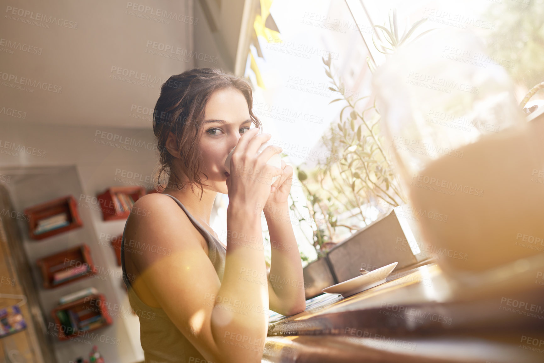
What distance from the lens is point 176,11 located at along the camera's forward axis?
138cm

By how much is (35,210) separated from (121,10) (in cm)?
209

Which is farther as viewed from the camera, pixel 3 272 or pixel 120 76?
pixel 3 272

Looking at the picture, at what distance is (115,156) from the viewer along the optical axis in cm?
250

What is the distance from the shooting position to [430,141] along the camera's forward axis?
0.25 meters

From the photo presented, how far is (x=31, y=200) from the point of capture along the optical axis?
8.23 ft

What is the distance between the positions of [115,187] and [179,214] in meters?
2.31

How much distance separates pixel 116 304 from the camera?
2549 mm

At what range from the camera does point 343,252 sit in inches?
27.0

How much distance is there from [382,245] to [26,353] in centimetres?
301

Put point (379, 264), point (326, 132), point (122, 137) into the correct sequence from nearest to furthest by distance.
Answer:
point (379, 264) → point (326, 132) → point (122, 137)

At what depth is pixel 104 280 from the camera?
101 inches

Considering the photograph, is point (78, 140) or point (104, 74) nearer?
point (104, 74)

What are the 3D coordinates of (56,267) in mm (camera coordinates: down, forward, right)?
(783, 2502, -1956)

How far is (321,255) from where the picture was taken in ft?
2.67

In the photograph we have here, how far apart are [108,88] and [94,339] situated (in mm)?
2219

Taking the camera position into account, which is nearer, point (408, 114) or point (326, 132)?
point (408, 114)

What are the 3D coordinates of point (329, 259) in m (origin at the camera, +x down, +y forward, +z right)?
(0.21, 0.76, 0.16)

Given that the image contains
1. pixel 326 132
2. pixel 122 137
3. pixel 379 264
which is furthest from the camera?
pixel 122 137

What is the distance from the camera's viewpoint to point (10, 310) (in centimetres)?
223

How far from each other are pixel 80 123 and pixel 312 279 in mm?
2065

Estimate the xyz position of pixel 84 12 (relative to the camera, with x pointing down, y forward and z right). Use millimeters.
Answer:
(-866, 1414, -961)

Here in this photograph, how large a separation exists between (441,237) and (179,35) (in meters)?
1.62
